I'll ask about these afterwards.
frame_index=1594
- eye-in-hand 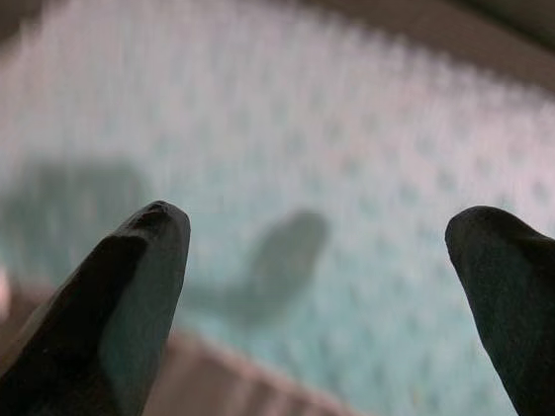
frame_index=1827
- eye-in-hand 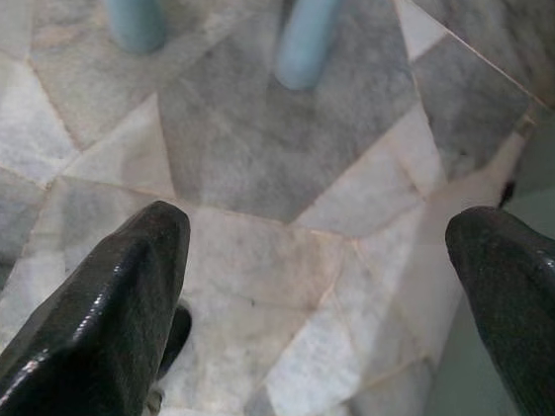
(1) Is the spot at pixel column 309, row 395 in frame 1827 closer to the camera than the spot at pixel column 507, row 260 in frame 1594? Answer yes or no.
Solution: no
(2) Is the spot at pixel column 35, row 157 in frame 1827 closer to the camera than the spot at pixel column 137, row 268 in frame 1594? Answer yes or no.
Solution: no
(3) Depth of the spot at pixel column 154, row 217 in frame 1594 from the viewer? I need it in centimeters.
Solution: approx. 9.0 cm
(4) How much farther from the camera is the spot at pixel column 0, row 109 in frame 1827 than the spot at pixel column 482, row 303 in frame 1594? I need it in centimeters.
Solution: 54.4 cm
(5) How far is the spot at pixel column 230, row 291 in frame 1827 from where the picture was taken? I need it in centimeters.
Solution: approx. 67.2 cm
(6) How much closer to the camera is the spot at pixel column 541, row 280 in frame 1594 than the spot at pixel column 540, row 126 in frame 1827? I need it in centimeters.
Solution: 67.7 cm
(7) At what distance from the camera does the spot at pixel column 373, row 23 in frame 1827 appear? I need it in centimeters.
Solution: approx. 73.8 cm
